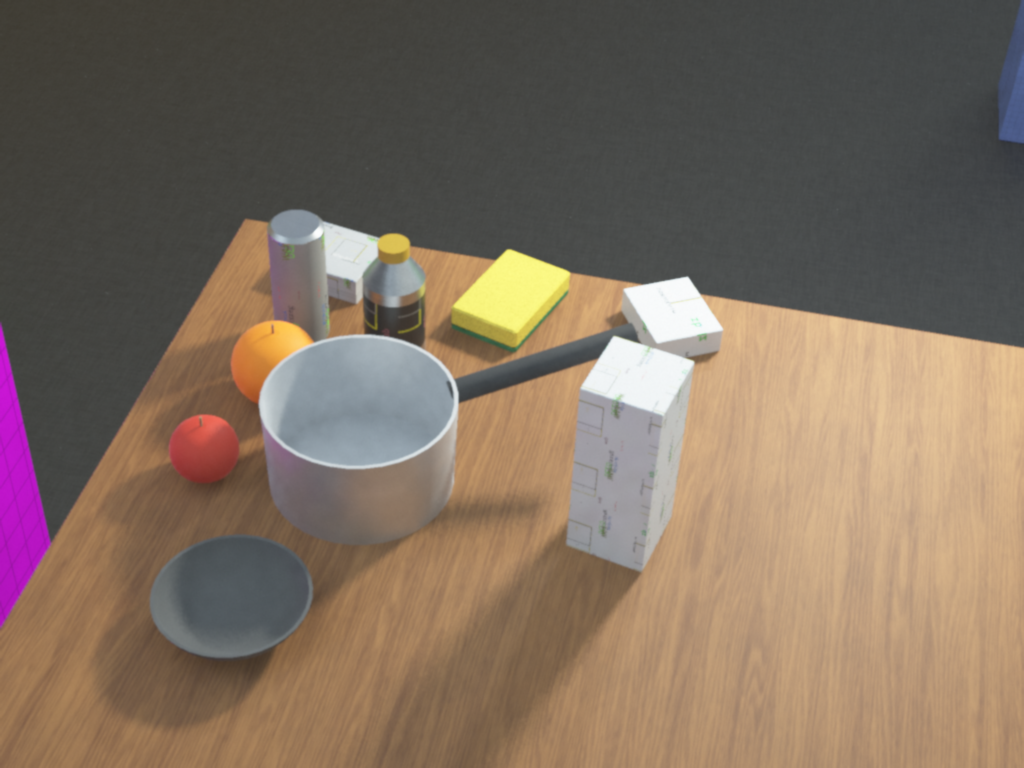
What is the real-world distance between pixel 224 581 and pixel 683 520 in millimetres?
401

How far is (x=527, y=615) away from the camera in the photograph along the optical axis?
4.366 feet

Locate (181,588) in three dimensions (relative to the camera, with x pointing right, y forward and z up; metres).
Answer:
(-0.271, 1.319, -0.168)

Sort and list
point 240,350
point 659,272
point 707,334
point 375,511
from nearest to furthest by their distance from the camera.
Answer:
point 375,511 < point 240,350 < point 707,334 < point 659,272

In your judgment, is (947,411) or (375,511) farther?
(947,411)

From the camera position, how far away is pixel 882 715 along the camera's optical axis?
1.268 m

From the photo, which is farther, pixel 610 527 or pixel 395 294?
pixel 395 294

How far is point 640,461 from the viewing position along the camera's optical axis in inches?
50.77

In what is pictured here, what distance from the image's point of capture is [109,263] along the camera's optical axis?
2.741m

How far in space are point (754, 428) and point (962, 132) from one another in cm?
184.3

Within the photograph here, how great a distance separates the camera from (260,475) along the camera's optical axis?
4.726ft

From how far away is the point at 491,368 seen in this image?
1407 millimetres

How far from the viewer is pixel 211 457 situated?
1395mm

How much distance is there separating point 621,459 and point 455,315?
34.9cm

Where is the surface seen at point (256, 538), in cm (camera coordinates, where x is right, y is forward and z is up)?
(-21.3, 133.8, -12.8)

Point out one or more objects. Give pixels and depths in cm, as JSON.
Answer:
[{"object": "can", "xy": [299, 271], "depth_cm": 150.3}, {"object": "bottle", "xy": [395, 293], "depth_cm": 149.6}]

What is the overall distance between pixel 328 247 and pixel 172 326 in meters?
1.045

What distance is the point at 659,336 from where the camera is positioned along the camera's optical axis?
1562mm
